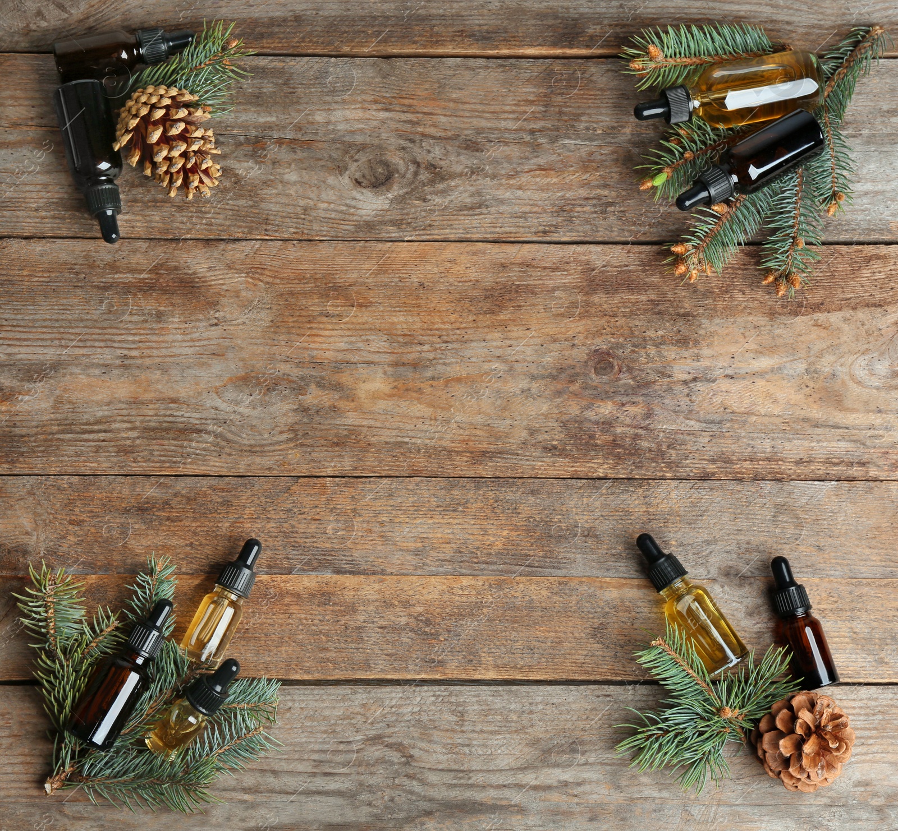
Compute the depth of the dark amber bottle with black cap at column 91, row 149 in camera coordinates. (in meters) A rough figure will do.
0.58 m.
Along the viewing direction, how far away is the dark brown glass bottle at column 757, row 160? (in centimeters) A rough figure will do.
58 cm.
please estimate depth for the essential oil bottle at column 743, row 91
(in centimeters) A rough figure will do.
58 cm.
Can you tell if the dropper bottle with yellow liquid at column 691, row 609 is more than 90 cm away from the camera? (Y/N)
N.
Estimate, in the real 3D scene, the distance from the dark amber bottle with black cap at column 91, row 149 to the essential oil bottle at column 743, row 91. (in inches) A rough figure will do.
16 in.
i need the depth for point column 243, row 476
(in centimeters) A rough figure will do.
61 cm.
